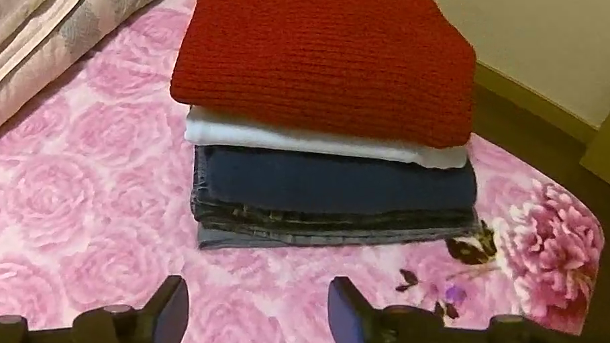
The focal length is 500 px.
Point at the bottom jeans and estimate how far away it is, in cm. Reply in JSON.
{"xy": [335, 231], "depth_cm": 52.6}
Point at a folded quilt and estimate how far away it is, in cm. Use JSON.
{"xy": [0, 6], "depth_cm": 60.2}
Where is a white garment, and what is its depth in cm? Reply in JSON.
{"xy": [309, 140], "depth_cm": 44.4}
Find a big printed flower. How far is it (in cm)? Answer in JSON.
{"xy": [564, 248], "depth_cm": 53.0}
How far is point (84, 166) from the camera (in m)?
0.619
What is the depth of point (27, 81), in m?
0.642
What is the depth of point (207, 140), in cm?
44.6
